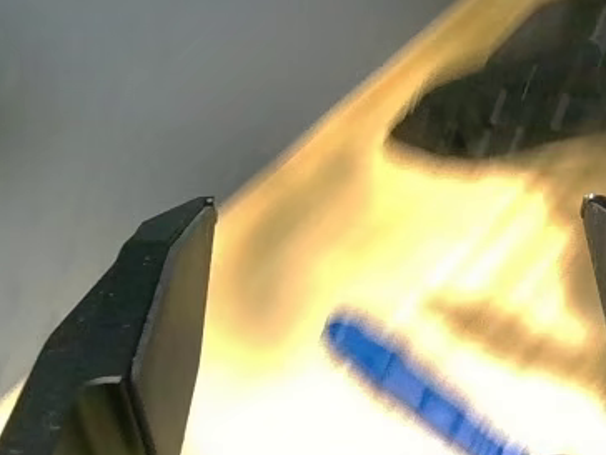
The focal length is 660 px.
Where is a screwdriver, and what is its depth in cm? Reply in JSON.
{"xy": [415, 392], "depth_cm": 24.2}
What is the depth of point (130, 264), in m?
0.099
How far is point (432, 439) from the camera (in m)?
0.231
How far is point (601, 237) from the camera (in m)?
0.122
